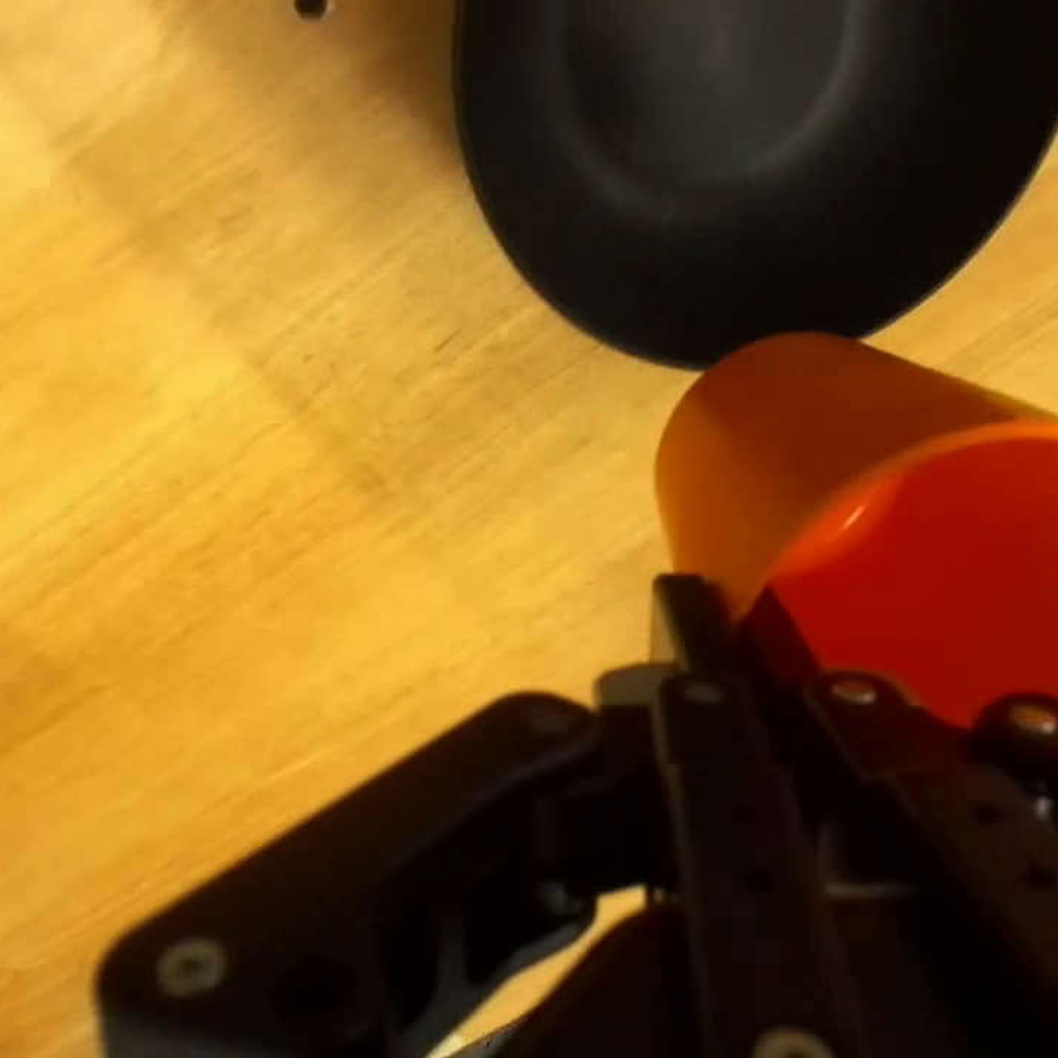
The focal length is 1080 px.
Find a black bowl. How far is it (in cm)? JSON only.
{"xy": [751, 159], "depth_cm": 35.0}
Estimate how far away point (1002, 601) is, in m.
0.210
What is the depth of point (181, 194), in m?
0.336
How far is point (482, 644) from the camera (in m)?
0.446
